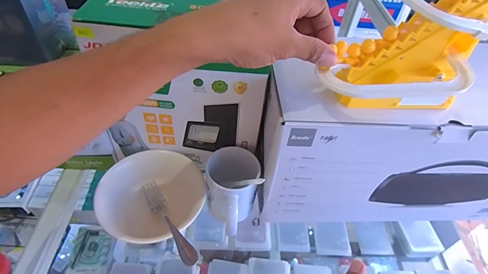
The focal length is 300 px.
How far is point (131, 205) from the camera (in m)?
0.438
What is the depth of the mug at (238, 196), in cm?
46.4
